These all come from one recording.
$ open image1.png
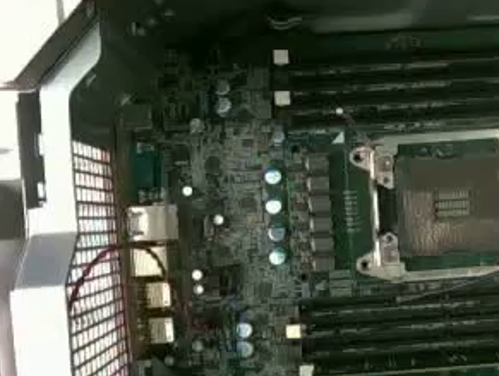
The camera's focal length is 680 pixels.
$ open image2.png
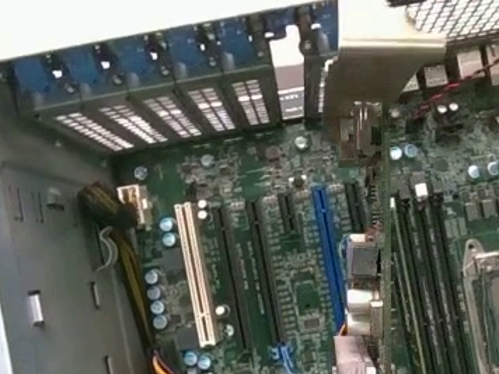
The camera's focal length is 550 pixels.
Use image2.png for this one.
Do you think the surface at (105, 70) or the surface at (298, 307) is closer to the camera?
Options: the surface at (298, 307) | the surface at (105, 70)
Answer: the surface at (105, 70)
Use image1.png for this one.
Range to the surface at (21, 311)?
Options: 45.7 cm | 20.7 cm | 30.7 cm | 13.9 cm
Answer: 20.7 cm
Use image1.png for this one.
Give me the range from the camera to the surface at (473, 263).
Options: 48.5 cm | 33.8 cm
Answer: 33.8 cm
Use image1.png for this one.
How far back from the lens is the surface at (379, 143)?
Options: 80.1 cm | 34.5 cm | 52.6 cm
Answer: 34.5 cm
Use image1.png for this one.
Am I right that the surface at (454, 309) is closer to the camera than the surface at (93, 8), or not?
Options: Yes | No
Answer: No
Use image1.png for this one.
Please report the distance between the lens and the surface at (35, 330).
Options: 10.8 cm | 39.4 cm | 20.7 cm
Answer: 20.7 cm
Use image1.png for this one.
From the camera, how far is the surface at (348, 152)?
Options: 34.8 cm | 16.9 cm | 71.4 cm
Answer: 34.8 cm
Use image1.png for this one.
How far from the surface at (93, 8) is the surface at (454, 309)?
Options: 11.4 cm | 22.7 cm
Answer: 22.7 cm
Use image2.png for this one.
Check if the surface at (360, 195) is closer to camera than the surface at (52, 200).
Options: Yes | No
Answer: No
